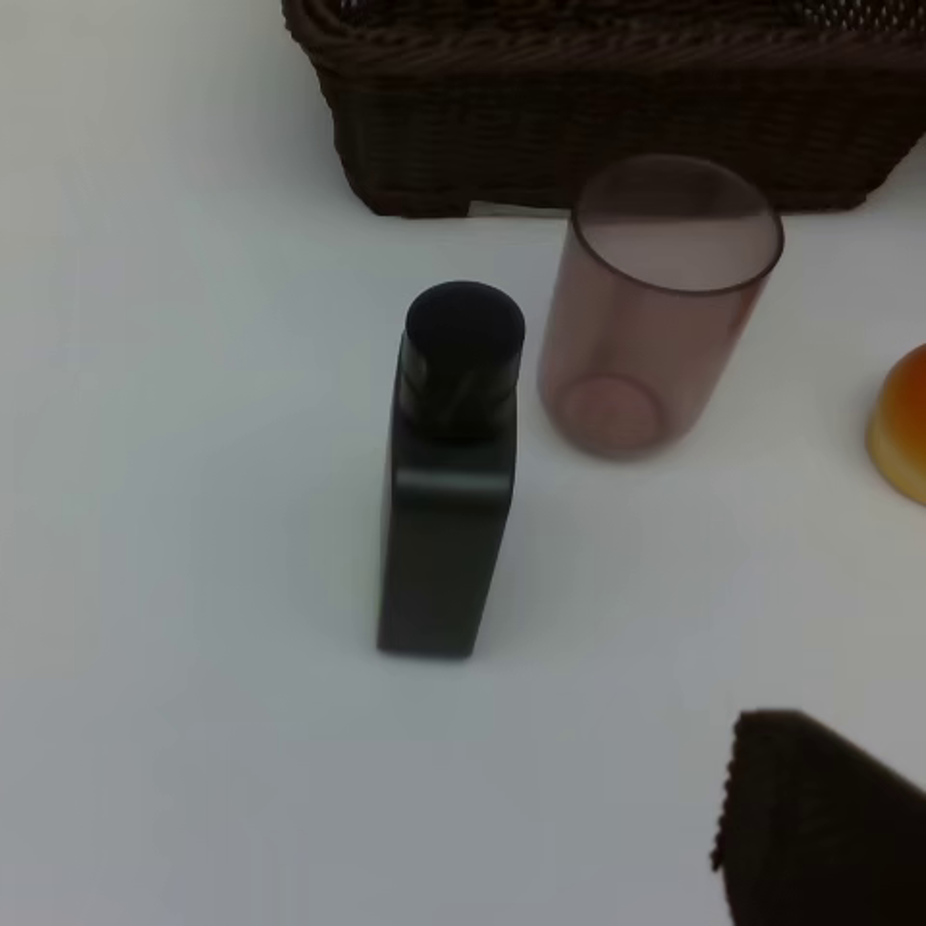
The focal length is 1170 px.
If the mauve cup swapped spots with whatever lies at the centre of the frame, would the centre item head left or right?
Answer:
right
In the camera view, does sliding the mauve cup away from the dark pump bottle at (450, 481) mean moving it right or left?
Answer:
right
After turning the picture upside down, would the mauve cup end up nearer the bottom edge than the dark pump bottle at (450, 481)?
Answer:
yes
